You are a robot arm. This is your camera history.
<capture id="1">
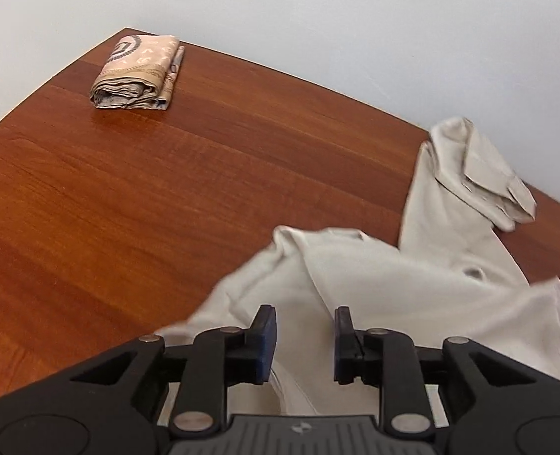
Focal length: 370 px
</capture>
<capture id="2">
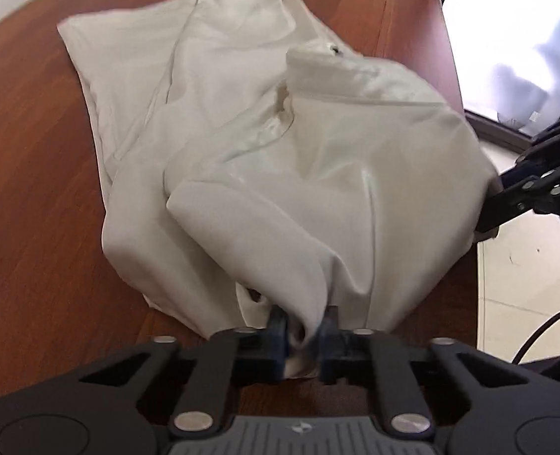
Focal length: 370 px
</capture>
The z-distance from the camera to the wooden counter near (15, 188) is 22.3 cm.
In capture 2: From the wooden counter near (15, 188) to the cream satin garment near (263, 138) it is 19.1 cm.
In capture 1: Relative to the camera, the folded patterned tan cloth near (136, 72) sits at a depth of 33.6 cm.
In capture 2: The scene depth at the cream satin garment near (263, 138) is 19.0 cm.
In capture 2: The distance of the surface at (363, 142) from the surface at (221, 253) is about 9.3 cm.
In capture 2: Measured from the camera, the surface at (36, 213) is 21.2 cm away.
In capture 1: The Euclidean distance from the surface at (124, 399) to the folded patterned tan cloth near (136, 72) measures 35.3 cm.
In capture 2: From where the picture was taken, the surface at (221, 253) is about 13.7 cm away.
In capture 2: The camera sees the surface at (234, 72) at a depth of 28.1 cm.
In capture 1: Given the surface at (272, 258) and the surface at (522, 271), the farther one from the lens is the surface at (522, 271).
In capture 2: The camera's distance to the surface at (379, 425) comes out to 6.0 cm.
